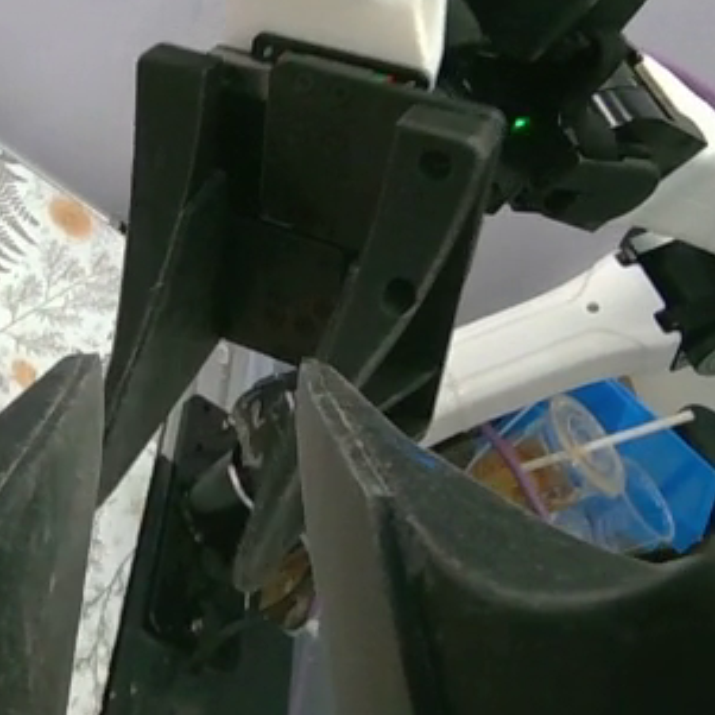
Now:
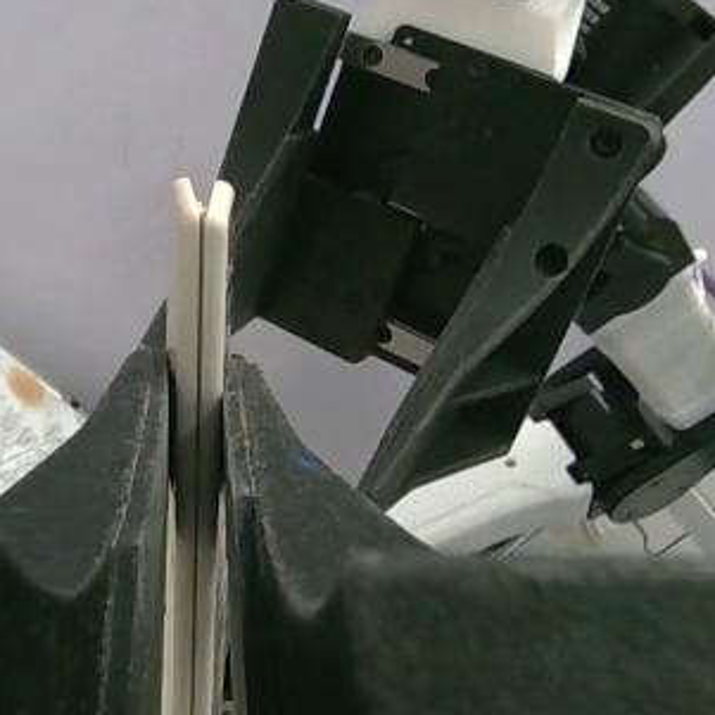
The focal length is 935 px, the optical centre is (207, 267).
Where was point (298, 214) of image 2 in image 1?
moved
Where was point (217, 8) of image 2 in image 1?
out of view
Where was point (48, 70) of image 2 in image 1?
out of view
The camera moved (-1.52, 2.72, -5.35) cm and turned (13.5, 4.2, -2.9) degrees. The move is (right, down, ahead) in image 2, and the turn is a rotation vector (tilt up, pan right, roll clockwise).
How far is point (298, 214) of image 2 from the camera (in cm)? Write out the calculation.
In image 1: it moved, so can't triangulate
Estimated depth ~ 28.8 cm
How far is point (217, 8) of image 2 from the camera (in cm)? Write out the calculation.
In image 1: out of view, so can't triangulate
Estimated depth ~ 73.3 cm
